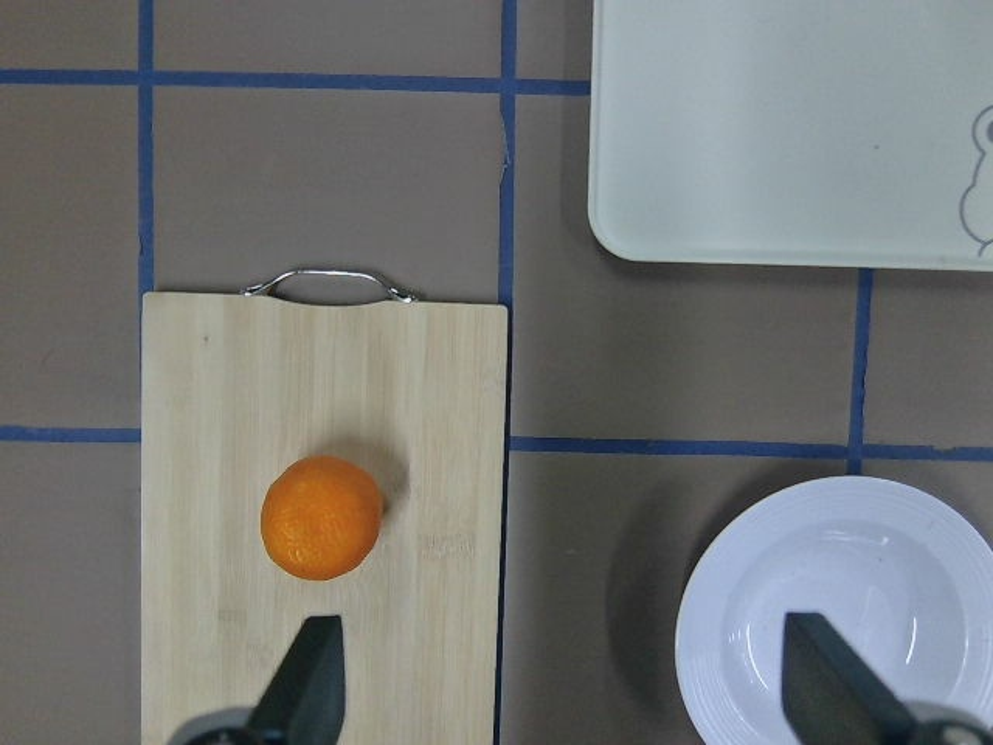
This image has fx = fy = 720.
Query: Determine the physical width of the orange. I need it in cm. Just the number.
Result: 6.9
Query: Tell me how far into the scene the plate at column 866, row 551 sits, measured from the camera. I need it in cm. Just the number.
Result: 48.4
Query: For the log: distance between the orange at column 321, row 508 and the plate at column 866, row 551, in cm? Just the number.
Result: 35.9
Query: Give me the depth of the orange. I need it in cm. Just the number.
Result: 41.6
